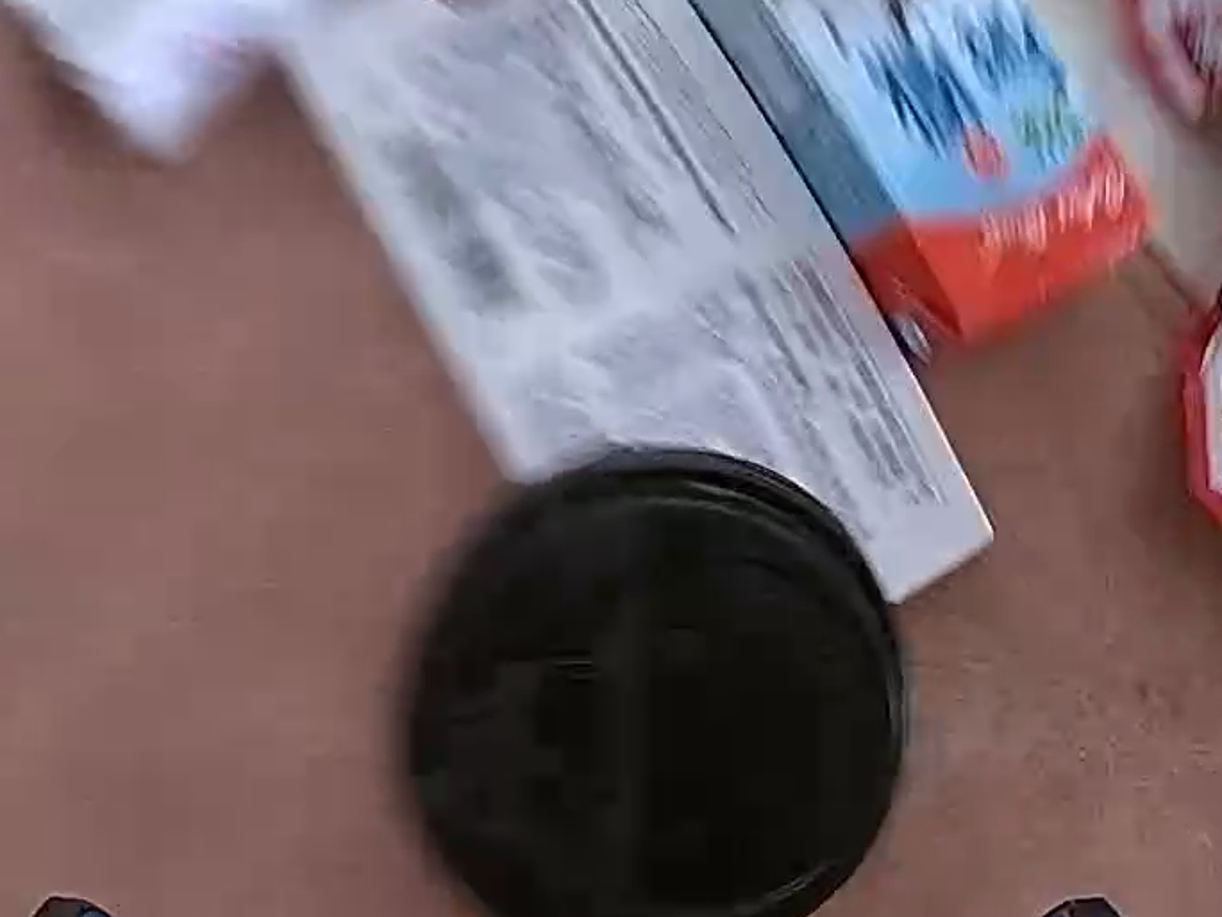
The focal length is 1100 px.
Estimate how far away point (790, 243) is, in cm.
20.7
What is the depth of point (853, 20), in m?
0.183
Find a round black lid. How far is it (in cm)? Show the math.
Pixel: (656, 710)
Endpoints: (416, 666), (900, 747)
Apparent size = sqrt((900 - 416)^2 + (747 - 666)^2) = 491 px
True size ≈ 9.0 cm
Depth = focal length * true size / apparent size = 1100 * 9.0 / 491 = 20.2 cm
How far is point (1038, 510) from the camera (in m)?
0.215
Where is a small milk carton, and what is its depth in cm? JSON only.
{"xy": [895, 56], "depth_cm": 18.3}
